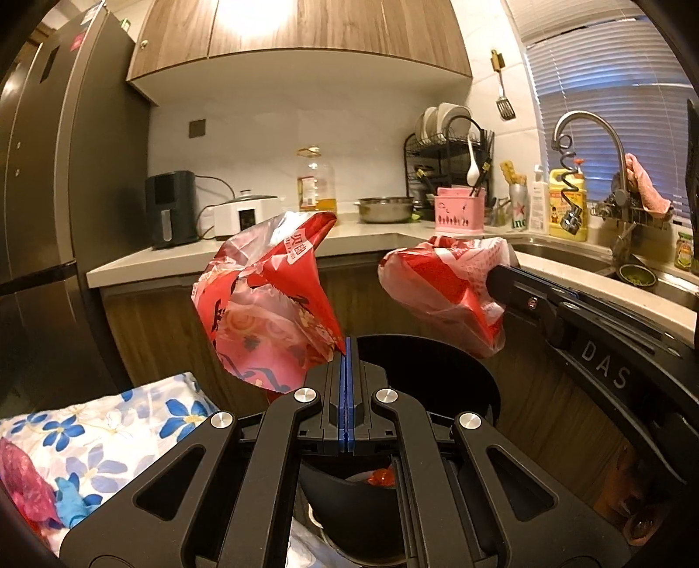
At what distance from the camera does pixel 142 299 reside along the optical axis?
2.038 feet

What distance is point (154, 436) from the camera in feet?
0.771

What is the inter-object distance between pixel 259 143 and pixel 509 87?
3.804ft

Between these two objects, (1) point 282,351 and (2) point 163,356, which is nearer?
(1) point 282,351

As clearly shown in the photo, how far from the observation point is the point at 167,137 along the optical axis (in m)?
0.955

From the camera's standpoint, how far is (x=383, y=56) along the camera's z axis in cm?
81.0

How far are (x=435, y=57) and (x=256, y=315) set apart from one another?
1.327m

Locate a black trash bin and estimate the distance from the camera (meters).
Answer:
(459,380), 0.281 meters

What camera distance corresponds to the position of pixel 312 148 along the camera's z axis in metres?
0.988

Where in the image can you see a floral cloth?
(101, 437)

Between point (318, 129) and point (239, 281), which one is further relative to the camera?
point (318, 129)

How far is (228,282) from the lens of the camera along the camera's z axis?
122 millimetres

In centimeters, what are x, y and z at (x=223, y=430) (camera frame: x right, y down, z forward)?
(-3.6, 4.4, 6.2)

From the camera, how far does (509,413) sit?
37.8 cm

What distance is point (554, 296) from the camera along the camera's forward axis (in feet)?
0.274

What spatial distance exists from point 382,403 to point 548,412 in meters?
0.411

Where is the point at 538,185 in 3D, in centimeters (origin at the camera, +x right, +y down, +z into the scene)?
(64.9, -31.3, 69.3)

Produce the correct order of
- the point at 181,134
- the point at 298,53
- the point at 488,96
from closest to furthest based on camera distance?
the point at 298,53 → the point at 488,96 → the point at 181,134

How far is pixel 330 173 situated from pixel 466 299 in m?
1.016
